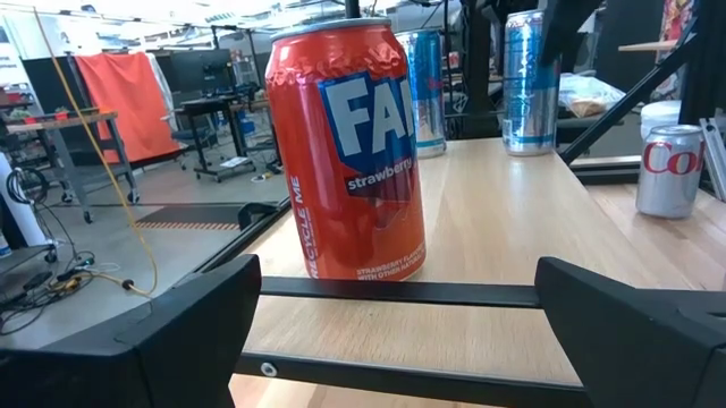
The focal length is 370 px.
By what amount is point (140, 172) deeper than point (55, 202)? [m] Answer: About 1.19 meters further away.
Is the Fanta can seen at (345, 147) less than 0.08 meters away from where the picture was taken? True or false? Answer: false
Can you tell how far point (55, 204) is from the camera? [m] Answer: Somewhere near 4.21 meters.
The Fanta can seen at (345, 147) and point (247, 73): distance? [m] Answer: approx 5.41 meters
Find the depth of point (87, 189). [m] Answer: I'd say 4.30 meters.
Taking depth into account, what's the distance between point (55, 204) and point (87, 189)? [m] Answer: Estimated: 0.37 meters.
Can you tell how far point (472, 221) is from the camera? [m] Answer: Approximately 0.25 meters.
